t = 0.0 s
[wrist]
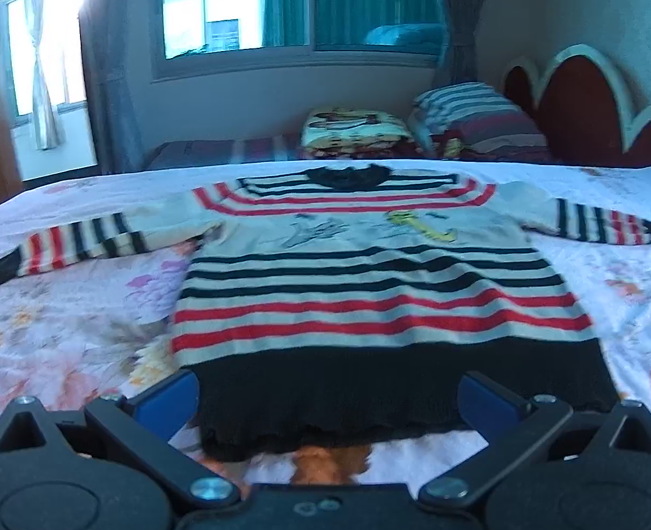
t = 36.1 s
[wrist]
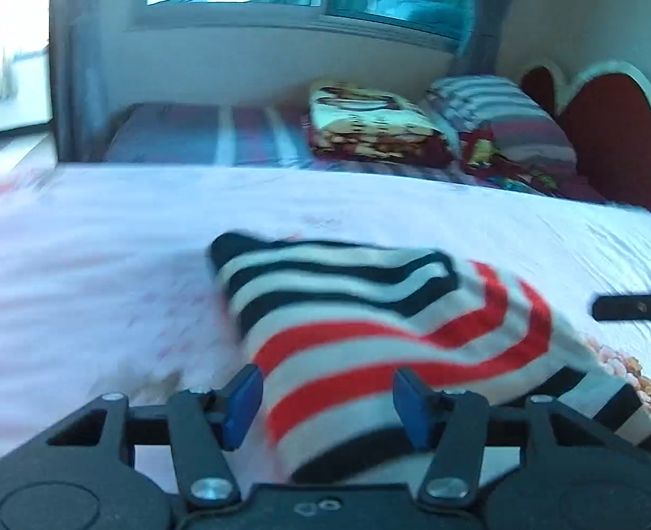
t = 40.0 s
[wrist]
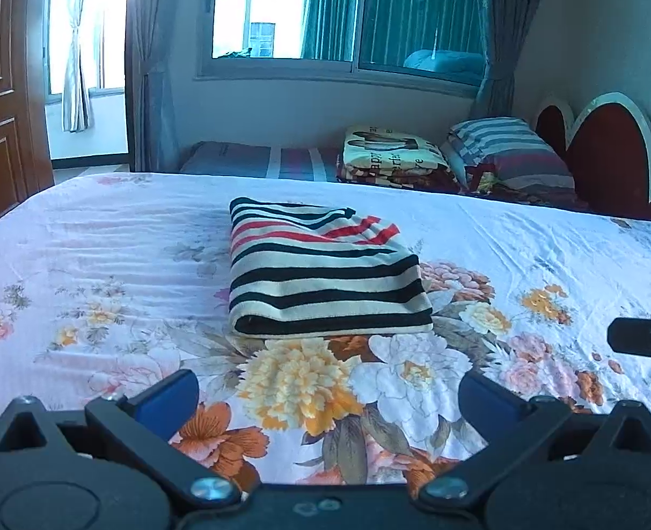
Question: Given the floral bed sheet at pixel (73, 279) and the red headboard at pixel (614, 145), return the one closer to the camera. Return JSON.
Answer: {"answer": "floral bed sheet"}

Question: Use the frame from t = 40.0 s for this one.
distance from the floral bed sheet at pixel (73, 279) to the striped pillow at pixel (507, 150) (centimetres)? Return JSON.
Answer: {"answer_cm": 170}

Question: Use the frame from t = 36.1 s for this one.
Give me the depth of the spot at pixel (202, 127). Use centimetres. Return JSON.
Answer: {"answer_cm": 138}

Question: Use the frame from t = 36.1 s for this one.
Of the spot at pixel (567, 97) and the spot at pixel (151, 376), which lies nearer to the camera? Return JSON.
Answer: {"answer": "spot at pixel (151, 376)"}

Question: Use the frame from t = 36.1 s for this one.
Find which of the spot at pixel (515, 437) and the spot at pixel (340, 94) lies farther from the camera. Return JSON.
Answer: {"answer": "spot at pixel (340, 94)"}

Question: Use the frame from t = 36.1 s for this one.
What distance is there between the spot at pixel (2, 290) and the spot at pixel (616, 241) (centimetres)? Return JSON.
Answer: {"answer_cm": 79}

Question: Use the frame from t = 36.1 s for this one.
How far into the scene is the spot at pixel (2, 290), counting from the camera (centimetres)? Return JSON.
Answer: {"answer_cm": 25}

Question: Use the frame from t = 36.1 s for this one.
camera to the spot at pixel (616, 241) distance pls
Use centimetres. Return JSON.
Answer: {"answer_cm": 52}

